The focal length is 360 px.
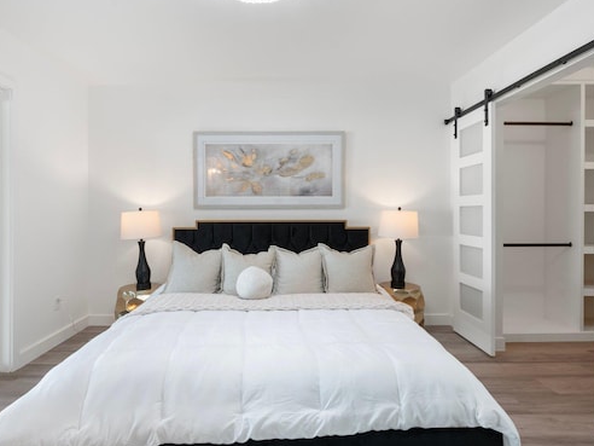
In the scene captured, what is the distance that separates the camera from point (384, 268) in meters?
3.97

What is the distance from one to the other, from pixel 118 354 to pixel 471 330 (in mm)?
3180

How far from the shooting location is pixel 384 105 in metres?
3.93

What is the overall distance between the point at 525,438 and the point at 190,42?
3.52 meters

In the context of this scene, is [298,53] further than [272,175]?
No

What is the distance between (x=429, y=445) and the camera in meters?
1.66

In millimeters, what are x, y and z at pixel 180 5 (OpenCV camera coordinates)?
(-771, -1435, 2333)

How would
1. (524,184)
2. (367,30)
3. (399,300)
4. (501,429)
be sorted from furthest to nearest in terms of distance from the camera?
(524,184) → (399,300) → (367,30) → (501,429)

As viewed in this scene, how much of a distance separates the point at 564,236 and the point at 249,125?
3.53 meters

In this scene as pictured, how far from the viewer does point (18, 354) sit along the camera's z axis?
2.86 meters

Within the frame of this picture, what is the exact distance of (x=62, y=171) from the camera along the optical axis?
338 cm

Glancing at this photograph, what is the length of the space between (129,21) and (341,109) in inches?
86.1

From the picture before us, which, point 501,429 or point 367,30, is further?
point 367,30

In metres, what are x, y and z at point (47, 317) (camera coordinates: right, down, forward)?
(-2.26, 0.85, 3.23)

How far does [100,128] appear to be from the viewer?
381cm

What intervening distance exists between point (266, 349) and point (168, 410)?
20.5 inches

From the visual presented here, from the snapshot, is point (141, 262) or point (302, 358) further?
point (141, 262)

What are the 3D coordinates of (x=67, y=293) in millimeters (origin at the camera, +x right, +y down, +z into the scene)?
(-2272, 688, 3514)

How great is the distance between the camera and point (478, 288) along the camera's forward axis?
3.51 metres

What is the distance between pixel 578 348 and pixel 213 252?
3.49 m

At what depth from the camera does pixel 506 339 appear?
3.67 metres

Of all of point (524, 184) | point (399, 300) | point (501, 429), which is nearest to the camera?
point (501, 429)

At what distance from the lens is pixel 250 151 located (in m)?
3.85
